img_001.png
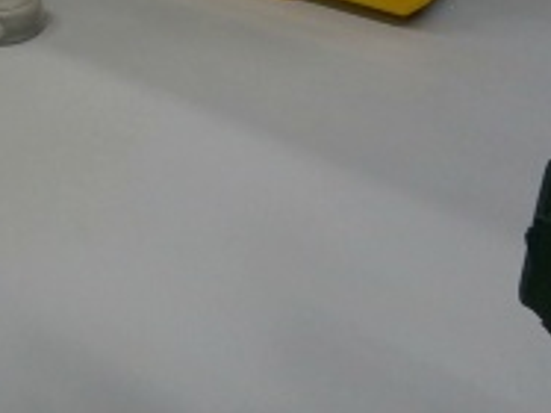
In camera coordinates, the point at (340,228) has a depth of 23.5 centimetres.
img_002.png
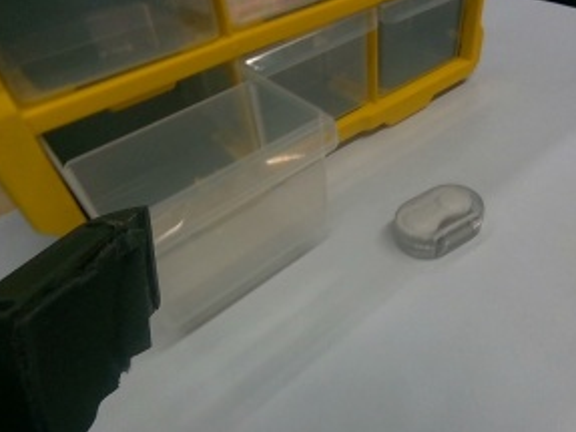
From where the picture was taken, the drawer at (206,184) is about 19.2 centimetres away.
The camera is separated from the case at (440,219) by 27.2 centimetres.
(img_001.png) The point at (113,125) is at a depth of 27.1 centimetres.
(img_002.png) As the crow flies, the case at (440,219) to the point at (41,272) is 24.5 centimetres.
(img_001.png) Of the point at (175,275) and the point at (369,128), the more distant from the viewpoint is the point at (369,128).
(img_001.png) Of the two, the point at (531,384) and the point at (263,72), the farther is the point at (263,72).
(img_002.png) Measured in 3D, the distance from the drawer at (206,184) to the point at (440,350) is 15.1 centimetres.
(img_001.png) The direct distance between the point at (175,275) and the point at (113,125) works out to 8.9 centimetres.
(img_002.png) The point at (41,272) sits 6.8 centimetres from the camera.
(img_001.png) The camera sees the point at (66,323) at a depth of 19.7 centimetres.
